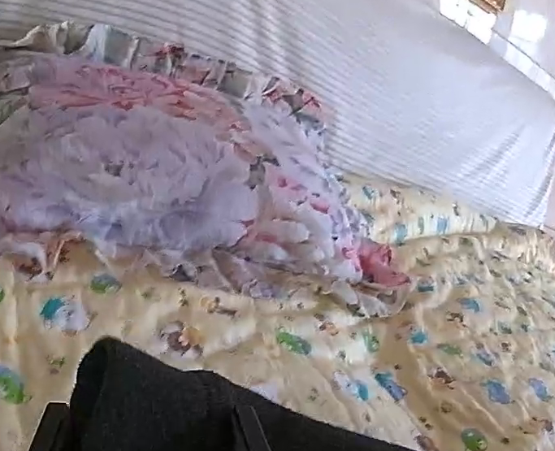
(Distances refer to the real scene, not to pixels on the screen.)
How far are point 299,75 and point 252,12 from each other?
0.11m

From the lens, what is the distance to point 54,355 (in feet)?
0.84

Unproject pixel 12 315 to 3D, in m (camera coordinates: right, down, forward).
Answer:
(-0.157, 0.052, 0.266)

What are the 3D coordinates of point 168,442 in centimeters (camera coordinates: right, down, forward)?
(-2.5, 5.3, 11.3)

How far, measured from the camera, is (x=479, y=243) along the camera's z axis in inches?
30.74

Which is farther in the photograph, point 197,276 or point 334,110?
point 334,110

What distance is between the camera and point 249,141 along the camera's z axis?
18.80 inches

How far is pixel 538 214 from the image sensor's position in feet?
3.26

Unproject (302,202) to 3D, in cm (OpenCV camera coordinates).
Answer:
(2.4, -2.2, 47.7)

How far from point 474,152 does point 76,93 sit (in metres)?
0.68

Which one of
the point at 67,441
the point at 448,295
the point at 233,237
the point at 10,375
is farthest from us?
the point at 448,295

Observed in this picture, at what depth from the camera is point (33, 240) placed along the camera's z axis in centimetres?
32.3

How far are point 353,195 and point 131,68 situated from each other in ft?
1.02

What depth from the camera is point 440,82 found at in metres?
0.77

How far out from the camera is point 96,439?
0.10 m

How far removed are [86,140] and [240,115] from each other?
177 millimetres

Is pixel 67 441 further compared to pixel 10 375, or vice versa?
pixel 10 375

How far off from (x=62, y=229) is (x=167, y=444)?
0.28 metres

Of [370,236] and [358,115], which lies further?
[358,115]

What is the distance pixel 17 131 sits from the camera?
0.37 meters

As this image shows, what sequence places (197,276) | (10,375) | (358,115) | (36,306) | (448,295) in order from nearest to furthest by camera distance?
(10,375) → (36,306) → (197,276) → (448,295) → (358,115)

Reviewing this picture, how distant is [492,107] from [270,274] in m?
0.65

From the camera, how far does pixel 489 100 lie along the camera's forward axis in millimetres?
850
